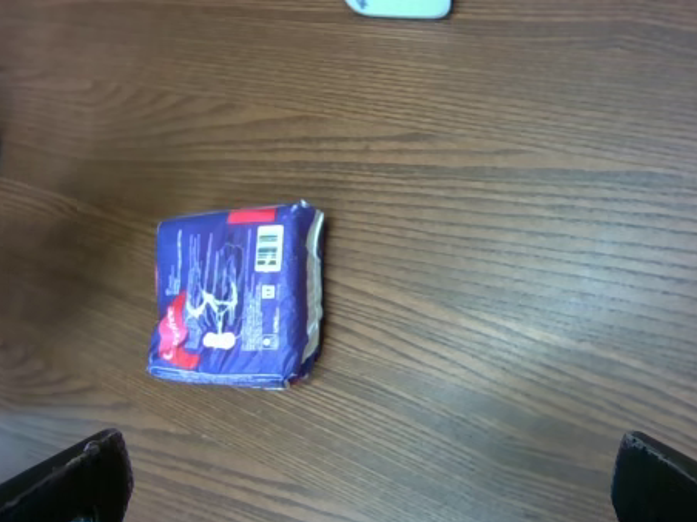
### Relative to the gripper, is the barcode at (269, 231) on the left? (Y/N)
Y

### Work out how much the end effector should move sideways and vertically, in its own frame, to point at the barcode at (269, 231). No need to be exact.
7 centimetres left / 5 centimetres down.

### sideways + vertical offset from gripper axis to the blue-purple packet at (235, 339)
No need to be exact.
9 centimetres left / 11 centimetres down.

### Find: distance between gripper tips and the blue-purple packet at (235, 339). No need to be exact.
Roughly 26 centimetres.

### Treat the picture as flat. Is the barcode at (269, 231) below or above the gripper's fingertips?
Above.

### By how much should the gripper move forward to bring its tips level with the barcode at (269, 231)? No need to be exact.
26 centimetres forward.

